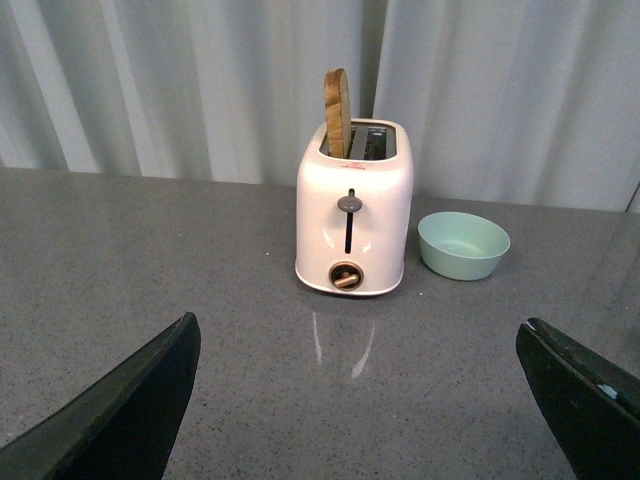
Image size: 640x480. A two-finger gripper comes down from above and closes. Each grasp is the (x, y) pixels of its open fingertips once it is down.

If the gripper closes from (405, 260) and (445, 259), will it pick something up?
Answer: No

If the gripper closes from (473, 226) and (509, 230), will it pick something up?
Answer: No

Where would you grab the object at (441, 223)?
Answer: [[477, 255], [518, 260]]

